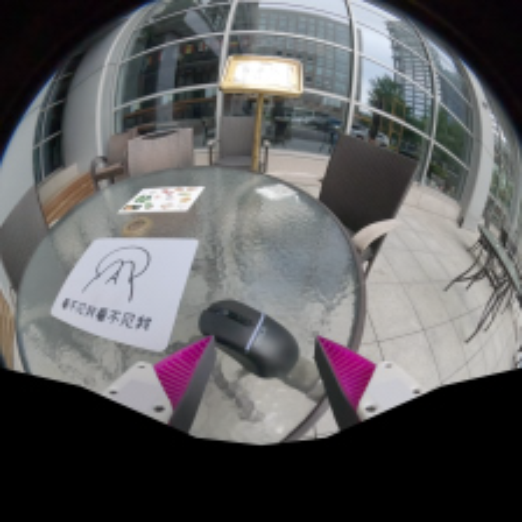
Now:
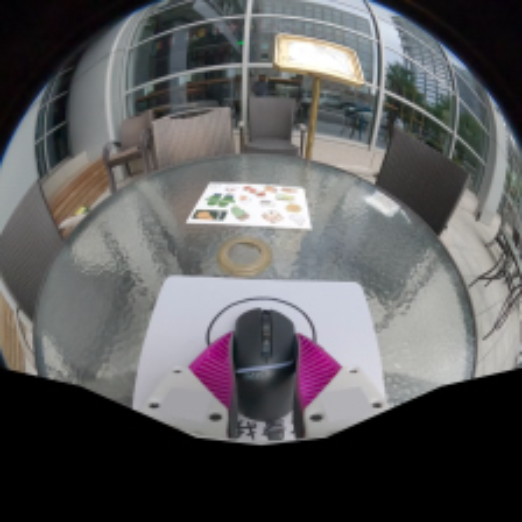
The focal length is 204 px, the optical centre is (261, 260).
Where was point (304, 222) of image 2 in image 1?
[185, 207]
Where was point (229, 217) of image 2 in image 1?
[141, 208]
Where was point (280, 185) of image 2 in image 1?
[188, 186]
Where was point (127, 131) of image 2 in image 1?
[113, 147]
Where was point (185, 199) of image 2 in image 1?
[123, 199]
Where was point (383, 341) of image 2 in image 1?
[195, 275]
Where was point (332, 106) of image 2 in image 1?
[303, 122]
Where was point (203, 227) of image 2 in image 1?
[124, 214]
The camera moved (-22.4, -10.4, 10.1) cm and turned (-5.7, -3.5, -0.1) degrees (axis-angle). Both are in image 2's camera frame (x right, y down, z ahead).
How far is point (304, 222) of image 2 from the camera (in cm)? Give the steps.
Same point in image 1: (185, 207)
Lens distortion: too large to triangulate
Depth ≈ 34.1 cm
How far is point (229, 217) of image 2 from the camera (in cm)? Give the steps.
Same point in image 1: (141, 208)
Lens distortion: too large to triangulate
Depth ≈ 34.6 cm
